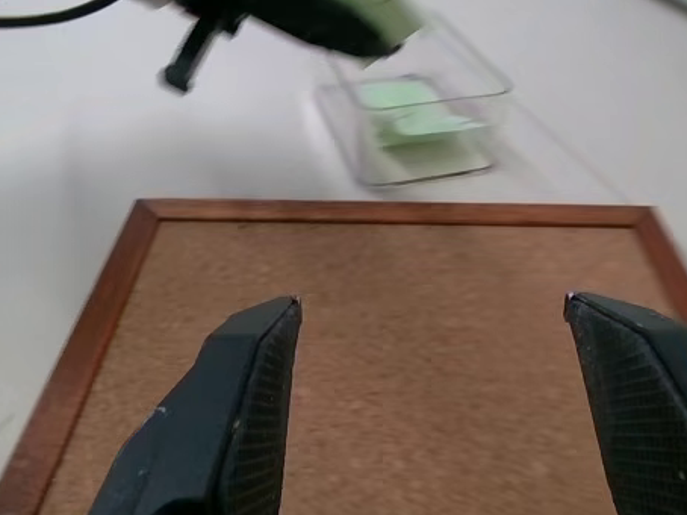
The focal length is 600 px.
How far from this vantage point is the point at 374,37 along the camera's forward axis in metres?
0.26

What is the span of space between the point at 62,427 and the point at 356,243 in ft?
0.51

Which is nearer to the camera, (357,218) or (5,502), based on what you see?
(5,502)

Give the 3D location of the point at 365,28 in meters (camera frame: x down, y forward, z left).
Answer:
(-0.099, 0.259, -0.010)

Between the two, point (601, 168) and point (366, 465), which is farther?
point (601, 168)

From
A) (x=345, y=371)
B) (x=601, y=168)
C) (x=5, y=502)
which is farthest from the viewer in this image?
(x=601, y=168)

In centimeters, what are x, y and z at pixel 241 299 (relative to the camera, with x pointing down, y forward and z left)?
(1.9, 27.5, 4.6)

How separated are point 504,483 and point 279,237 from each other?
6.39 inches

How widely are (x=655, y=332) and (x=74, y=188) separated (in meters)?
0.31

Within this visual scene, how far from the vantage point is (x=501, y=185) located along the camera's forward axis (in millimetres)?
349

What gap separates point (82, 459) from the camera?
0.704 ft

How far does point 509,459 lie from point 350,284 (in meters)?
0.11

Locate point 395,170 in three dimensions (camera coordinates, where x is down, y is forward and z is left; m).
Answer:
(-0.051, 0.352, -0.031)

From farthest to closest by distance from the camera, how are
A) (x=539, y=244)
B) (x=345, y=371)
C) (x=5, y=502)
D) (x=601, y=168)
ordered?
(x=601, y=168) → (x=539, y=244) → (x=345, y=371) → (x=5, y=502)

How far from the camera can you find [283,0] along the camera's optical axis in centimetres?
24.7

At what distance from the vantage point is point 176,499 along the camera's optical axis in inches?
2.27

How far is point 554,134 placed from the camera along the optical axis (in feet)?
1.29

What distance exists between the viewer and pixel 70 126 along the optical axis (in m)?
0.37

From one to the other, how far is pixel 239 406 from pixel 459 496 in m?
0.16

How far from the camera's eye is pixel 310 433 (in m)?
0.23

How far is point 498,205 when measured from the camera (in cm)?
32.8

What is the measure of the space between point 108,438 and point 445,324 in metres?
0.14

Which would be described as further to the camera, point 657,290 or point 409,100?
point 409,100
